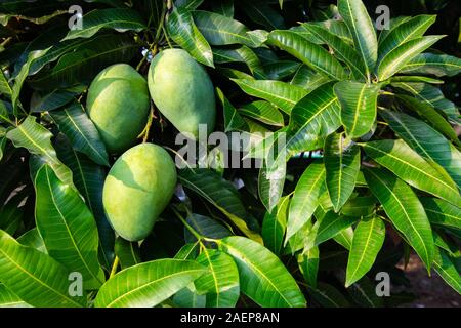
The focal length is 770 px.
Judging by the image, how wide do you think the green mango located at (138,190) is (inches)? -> 3.0
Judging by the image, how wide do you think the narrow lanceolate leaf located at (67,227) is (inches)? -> 2.3
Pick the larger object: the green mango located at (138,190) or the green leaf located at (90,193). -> green leaf
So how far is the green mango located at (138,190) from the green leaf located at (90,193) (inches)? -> 2.7
